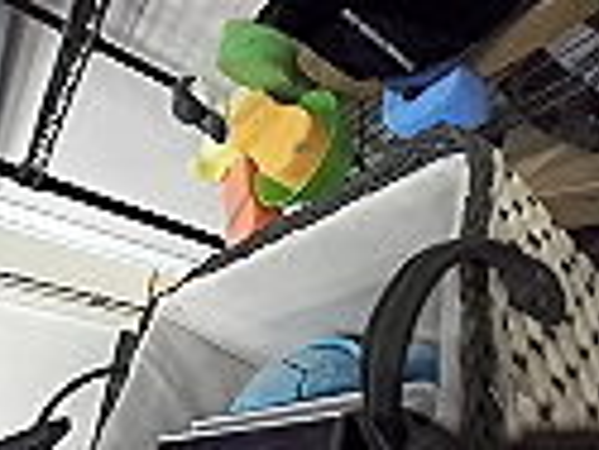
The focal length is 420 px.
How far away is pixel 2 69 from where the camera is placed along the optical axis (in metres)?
0.964

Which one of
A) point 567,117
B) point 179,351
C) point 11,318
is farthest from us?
point 11,318

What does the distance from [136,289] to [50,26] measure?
2483 millimetres

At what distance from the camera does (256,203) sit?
29.49 inches

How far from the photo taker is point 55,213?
5.126ft

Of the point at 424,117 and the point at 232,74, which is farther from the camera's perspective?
the point at 232,74

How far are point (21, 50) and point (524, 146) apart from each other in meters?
1.045

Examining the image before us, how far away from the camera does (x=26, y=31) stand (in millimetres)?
881

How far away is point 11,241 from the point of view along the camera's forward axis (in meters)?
2.573

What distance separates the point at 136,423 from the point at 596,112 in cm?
65.3

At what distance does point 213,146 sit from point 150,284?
2.430m

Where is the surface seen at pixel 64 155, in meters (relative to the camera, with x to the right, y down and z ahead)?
(-0.696, -0.206, 1.249)

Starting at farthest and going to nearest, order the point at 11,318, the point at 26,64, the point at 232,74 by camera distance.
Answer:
the point at 11,318 → the point at 26,64 → the point at 232,74

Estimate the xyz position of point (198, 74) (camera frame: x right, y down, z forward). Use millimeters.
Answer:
(-226, -341, 949)

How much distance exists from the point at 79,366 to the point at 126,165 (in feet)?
6.646

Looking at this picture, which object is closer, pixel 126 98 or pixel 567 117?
pixel 567 117

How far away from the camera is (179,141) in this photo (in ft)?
3.870

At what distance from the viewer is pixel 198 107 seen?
83.0cm

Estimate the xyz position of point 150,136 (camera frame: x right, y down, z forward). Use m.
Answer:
(-0.409, -0.244, 1.160)

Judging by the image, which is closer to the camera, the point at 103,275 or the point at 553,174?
the point at 553,174

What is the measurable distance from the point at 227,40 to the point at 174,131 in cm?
55.9

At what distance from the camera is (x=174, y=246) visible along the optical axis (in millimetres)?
1758

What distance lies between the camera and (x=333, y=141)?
60.7cm
